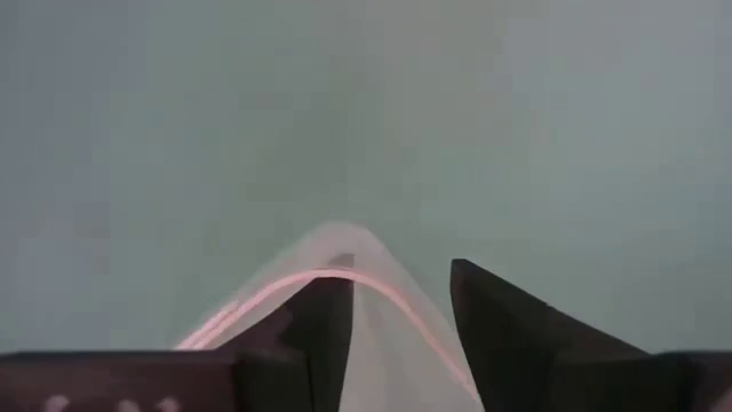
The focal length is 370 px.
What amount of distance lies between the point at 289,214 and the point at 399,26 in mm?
97

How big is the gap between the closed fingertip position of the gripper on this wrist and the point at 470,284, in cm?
2.5

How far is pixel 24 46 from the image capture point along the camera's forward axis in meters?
0.15

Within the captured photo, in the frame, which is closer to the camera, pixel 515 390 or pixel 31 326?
pixel 515 390

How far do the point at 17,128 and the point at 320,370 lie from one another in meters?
0.18

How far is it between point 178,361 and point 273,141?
142 millimetres

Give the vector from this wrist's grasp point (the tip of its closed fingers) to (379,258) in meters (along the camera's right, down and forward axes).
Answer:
(-0.005, 0.005, 0.076)

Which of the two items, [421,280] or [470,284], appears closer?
[470,284]

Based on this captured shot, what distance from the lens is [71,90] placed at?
0.15 meters

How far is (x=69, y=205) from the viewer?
0.16 m

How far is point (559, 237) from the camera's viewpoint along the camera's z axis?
0.19 metres

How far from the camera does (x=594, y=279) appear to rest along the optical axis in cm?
20.0

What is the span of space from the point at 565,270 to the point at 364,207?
11.4 cm

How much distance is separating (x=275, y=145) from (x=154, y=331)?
0.11 meters

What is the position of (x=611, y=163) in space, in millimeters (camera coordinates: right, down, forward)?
(121, -24, 184)

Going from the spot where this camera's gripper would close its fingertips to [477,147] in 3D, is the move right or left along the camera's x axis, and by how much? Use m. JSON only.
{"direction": "right", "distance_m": 0.041}

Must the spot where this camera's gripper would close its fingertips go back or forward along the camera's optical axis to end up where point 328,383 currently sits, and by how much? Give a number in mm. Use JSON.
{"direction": "back", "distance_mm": 36}

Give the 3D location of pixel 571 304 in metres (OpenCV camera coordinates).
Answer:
(0.111, 0.052, 0.203)

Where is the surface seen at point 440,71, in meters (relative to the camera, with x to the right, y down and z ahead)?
(0.032, -0.062, 0.166)

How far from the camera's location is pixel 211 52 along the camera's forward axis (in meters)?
0.15

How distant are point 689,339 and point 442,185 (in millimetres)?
178

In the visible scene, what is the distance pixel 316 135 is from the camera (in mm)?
168

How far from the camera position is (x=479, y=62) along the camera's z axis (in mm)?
167

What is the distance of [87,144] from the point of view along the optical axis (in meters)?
0.16
